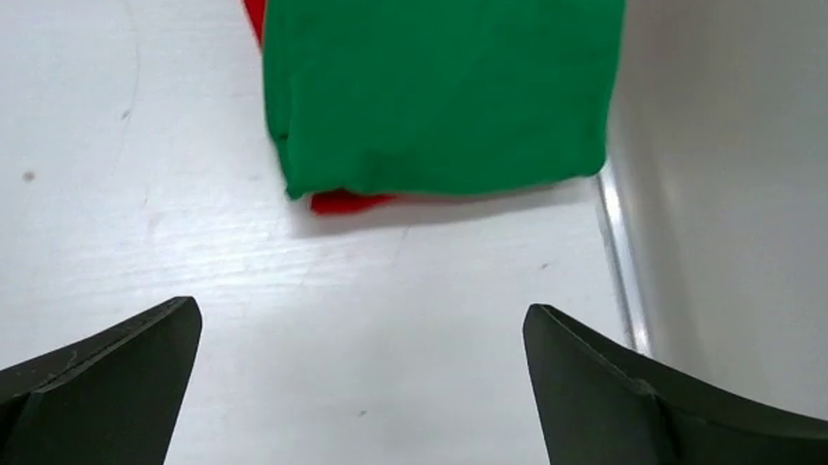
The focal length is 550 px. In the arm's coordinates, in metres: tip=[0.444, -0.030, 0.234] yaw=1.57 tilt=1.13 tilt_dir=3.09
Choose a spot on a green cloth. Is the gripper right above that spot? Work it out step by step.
Green cloth: pixel (440, 48)
Spot straight below the gripper: (338, 360)
Gap right in the image: about 0.058 m
Gap up in the image: about 0.196 m
Image right, in the arm's axes = (cos(yaw), sin(yaw)) = (cos(1.57), sin(1.57)) = (0.001, 1.000)
Image up, in the arm's axes = (-sin(yaw), cos(yaw)) = (-1.000, 0.001)
Move = gap right * image right + gap up * image up = 0.058 * (0.001, 1.000) + 0.196 * (-1.000, 0.001) = (-0.196, 0.058) m
Target = tip + move = (0.444, -0.030) + (-0.196, 0.058) = (0.248, 0.028) m
Length of the move = sqrt((-0.196)^2 + 0.058^2) = 0.204 m
Lined up (within 0.02 m)? 0.204 >= 0.02, so no
